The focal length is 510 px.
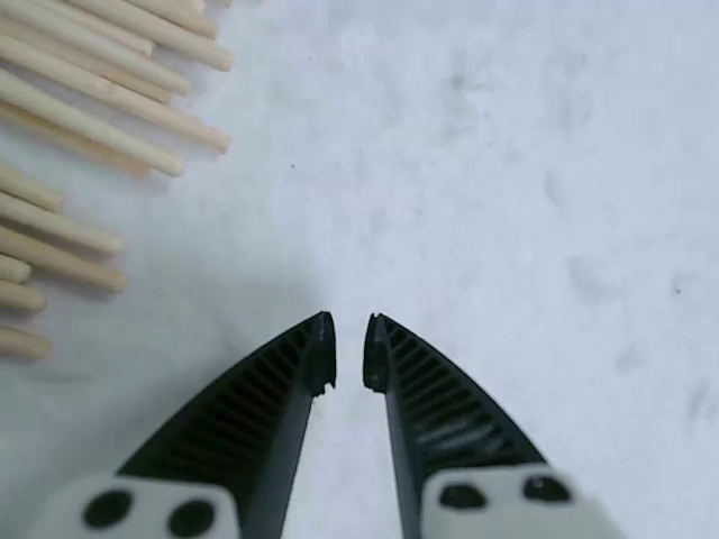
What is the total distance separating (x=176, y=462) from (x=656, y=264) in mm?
194

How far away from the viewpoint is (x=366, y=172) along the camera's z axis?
0.551ft

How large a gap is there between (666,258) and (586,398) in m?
0.067

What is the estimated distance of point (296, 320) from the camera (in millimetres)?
158

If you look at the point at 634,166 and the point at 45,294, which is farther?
the point at 634,166

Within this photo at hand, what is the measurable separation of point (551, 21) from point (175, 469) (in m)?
0.197

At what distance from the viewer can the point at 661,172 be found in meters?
0.213

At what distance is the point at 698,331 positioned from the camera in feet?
0.724

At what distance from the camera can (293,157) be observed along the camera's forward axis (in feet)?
0.524

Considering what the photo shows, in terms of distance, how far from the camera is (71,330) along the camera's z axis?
0.137m

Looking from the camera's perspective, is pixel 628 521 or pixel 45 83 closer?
pixel 45 83

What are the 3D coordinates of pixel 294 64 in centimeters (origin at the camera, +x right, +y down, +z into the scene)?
(-2.4, -6.5, 16.1)

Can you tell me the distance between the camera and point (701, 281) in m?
0.221

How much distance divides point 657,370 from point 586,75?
124 mm

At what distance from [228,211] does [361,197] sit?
0.043 m

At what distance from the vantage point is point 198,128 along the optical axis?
144 millimetres

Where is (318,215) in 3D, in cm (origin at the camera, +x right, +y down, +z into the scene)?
(-1.7, -1.8, 16.2)

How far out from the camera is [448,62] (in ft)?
0.593

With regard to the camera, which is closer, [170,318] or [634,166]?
[170,318]

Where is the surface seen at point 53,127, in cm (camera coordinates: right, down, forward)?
(-8.3, -3.7, 13.2)
